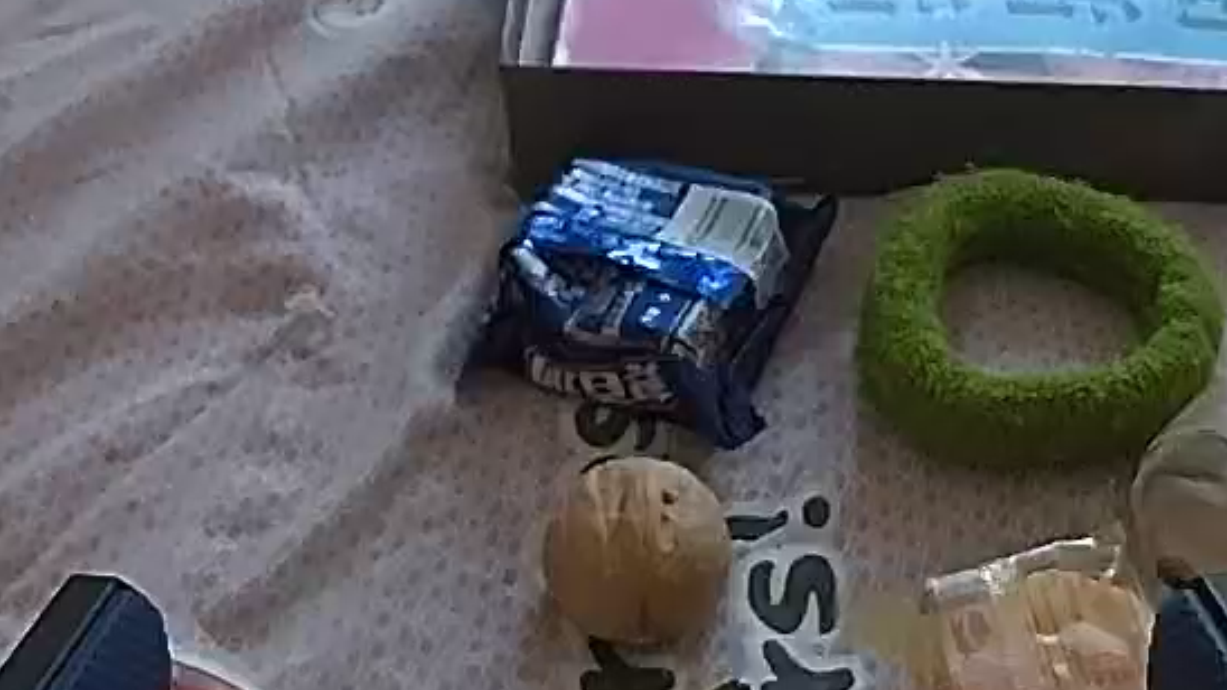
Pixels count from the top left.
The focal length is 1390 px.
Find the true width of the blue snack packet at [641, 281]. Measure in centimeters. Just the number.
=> 5.7
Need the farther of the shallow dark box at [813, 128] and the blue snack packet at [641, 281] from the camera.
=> shallow dark box
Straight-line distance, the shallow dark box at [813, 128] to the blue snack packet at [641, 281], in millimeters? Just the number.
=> 67
